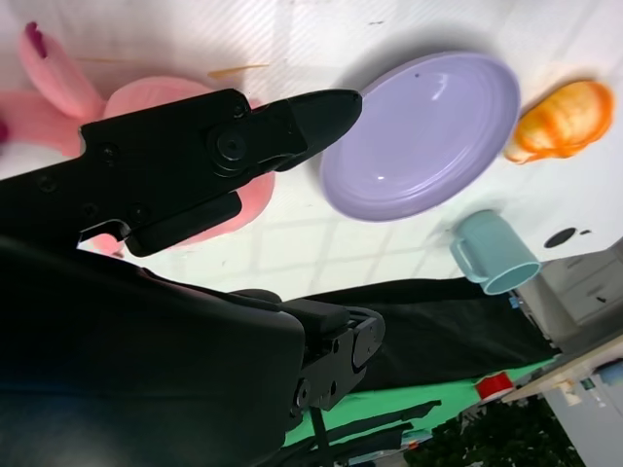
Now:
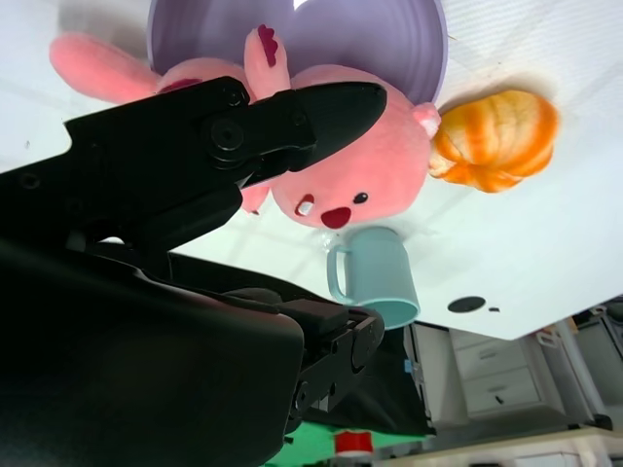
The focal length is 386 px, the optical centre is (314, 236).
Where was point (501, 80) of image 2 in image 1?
[555, 81]
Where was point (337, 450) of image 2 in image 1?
[482, 397]
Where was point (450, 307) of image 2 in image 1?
[547, 245]
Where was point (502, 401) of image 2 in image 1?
[605, 299]
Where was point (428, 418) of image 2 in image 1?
[549, 341]
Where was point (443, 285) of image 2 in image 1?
[537, 230]
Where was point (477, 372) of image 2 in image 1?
[569, 281]
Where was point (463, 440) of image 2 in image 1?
[580, 348]
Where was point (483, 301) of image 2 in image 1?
[574, 229]
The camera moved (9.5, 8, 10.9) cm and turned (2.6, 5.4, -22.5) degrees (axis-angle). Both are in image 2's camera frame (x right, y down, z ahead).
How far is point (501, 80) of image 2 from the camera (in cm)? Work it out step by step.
Same point in image 1: (555, 81)
Lens distortion: small
Corrected for the turn = (555, 81) rotated by (-2.6, -5.4, 22.5) degrees = (540, 198)
Parallax in y = 198 - 80 = 118 px
Pixels from centre = 198 - 236 = -38 px
Depth = (focal length × move down - pixels from centre × move ahead) / parallax = (386 × 8 - (-38) × 10.9) / 118 = (3088 - (-414.2)) / 118 = 3502.2 / 118 = 29.7 cm
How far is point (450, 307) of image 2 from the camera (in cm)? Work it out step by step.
Same point in image 1: (547, 245)
Lens distortion: small
Corrected for the turn = (547, 245) rotated by (-2.6, -5.4, 22.5) degrees = (479, 339)
Parallax in y = 339 - 307 = 32 px
Pixels from centre = 339 - 236 = 103 px
Depth = (focal length × move down - pixels from centre × move ahead) / parallax = (386 × 8 - 103 × 10.9) / 32 = (3088 - 1122.7) / 32 = 1965.3 / 32 = 61.4 cm
